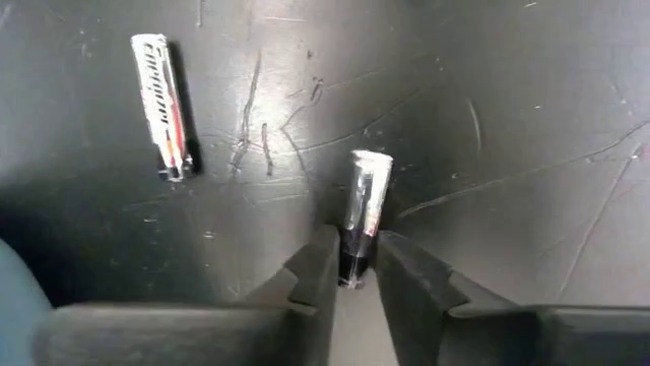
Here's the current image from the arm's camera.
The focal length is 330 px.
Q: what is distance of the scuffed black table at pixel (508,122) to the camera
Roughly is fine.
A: 0.09 metres
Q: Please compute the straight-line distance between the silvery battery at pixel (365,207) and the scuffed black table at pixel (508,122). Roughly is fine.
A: 0.04 metres
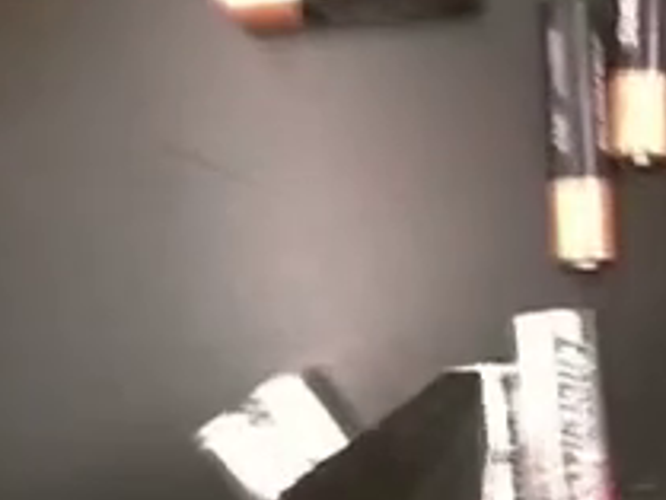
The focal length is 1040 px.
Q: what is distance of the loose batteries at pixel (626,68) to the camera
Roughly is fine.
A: 0.16 metres
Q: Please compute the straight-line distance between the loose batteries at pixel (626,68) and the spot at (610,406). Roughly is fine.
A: 0.06 metres
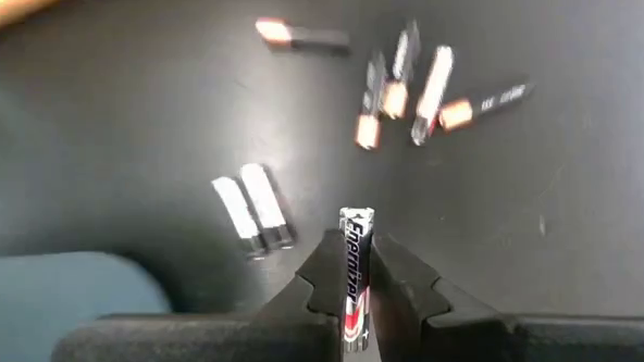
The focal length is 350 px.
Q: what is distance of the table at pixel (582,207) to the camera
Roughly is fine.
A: 0.16 metres
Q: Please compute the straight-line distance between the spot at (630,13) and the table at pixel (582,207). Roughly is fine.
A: 0.09 metres
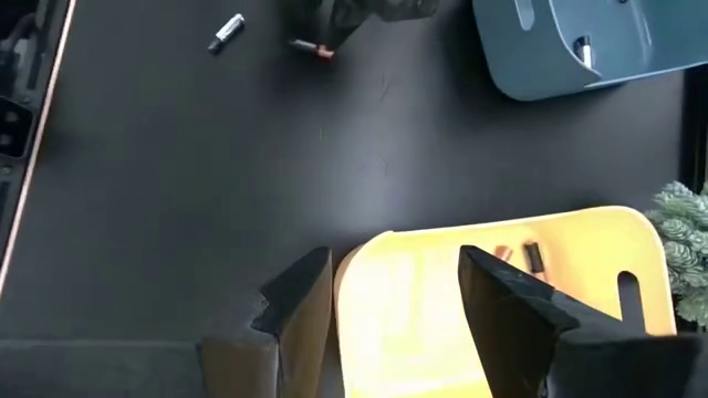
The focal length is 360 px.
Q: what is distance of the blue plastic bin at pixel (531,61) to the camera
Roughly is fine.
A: 0.34 metres
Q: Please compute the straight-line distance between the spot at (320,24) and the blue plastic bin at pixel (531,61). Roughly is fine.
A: 0.21 metres
